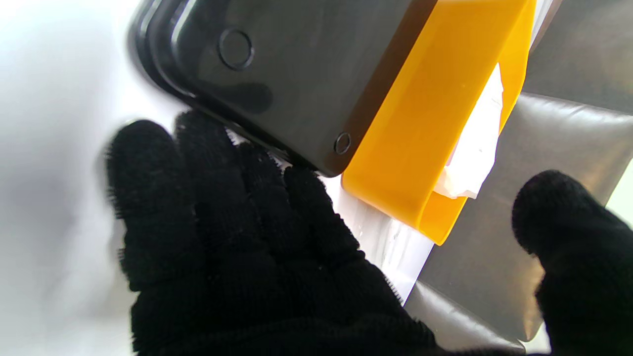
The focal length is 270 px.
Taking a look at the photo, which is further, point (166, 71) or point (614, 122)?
point (614, 122)

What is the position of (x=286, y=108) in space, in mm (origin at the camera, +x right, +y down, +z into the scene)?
(-13, -32, 120)

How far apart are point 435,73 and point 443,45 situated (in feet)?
0.07

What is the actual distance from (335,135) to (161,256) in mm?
104

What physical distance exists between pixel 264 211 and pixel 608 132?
56.0cm

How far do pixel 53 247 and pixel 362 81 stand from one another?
14.8cm

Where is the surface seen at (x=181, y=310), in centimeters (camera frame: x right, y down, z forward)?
(-3.5, 3.5, 7.1)

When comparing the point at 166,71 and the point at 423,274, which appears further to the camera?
the point at 423,274

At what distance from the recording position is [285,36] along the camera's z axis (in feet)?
0.35

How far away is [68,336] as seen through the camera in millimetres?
99

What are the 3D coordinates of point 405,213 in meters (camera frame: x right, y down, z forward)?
(0.053, 0.020, 0.157)

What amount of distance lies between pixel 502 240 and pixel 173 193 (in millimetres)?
513

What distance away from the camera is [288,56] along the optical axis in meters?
0.11

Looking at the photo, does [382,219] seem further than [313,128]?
Yes

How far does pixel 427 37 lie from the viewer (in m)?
0.18

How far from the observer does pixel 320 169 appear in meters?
0.15

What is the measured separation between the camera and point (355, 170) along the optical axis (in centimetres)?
18.2

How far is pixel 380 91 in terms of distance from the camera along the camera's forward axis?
164 mm

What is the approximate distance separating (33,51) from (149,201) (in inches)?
1.88

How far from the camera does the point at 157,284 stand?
0.07 metres

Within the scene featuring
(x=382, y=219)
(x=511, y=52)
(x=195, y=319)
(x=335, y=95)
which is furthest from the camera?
(x=382, y=219)

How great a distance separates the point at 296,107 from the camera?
0.12m

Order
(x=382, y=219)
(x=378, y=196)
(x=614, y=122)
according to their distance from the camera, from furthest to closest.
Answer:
(x=614, y=122), (x=382, y=219), (x=378, y=196)
